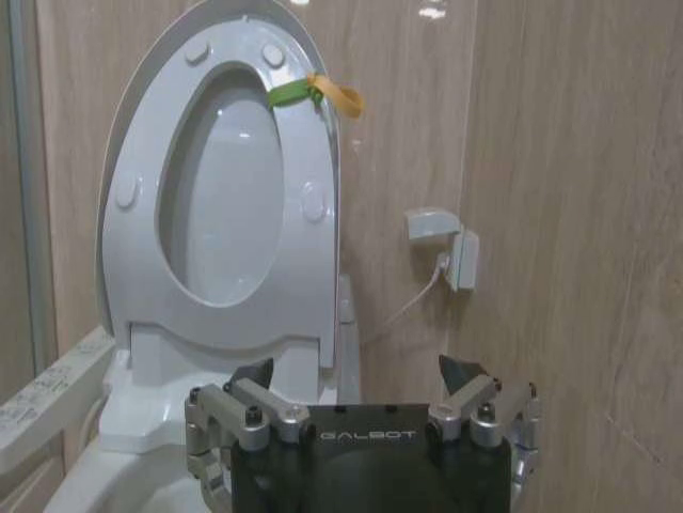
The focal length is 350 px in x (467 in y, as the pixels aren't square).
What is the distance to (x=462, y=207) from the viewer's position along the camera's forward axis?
2.858 feet

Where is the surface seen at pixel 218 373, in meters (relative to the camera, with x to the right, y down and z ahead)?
(-0.219, 0.142, 0.585)

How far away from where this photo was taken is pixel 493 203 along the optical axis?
2.453 ft

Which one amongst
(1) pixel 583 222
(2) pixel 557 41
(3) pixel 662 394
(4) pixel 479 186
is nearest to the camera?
(3) pixel 662 394

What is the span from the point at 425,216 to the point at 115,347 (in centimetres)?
62.9

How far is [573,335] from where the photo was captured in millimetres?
464

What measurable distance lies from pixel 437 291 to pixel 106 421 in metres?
0.72

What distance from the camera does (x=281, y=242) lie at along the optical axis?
51.4 cm

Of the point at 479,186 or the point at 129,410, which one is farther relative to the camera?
the point at 479,186

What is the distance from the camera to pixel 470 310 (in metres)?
0.83

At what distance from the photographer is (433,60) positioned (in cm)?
84.1

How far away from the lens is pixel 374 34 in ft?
2.76

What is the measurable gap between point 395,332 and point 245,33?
614 mm

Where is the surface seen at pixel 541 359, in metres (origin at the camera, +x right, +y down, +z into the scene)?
(0.307, 0.114, 0.538)

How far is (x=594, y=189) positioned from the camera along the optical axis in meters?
0.44

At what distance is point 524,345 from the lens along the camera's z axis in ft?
1.93

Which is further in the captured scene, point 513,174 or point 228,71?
point 513,174

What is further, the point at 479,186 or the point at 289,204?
the point at 479,186

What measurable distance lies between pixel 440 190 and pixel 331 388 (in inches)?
19.48

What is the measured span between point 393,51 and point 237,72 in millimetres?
417

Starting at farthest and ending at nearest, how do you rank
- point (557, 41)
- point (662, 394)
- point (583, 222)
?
1. point (557, 41)
2. point (583, 222)
3. point (662, 394)

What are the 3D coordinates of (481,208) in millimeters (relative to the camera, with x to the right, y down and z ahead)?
(317, -94, 801)

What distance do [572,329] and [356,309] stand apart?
0.51 meters
